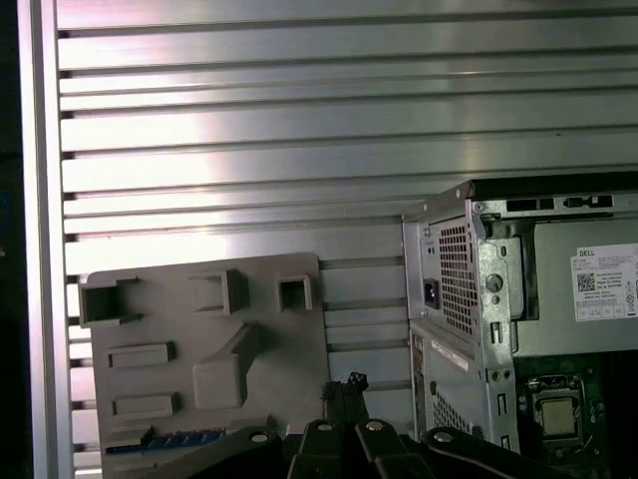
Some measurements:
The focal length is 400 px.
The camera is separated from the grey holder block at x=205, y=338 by 15 in.
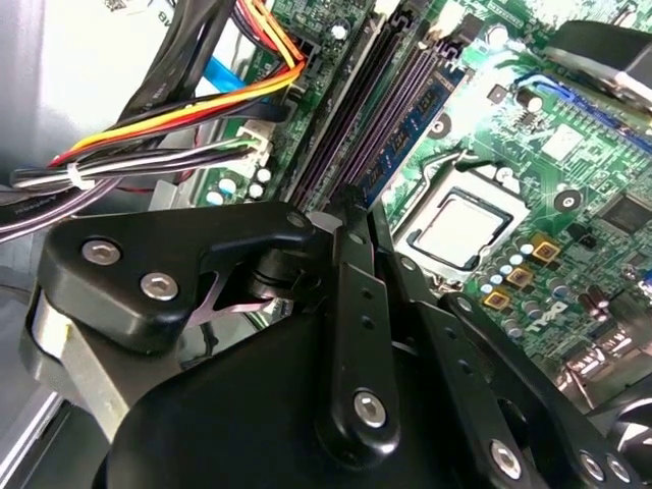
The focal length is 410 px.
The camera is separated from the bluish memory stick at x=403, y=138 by 6 in.
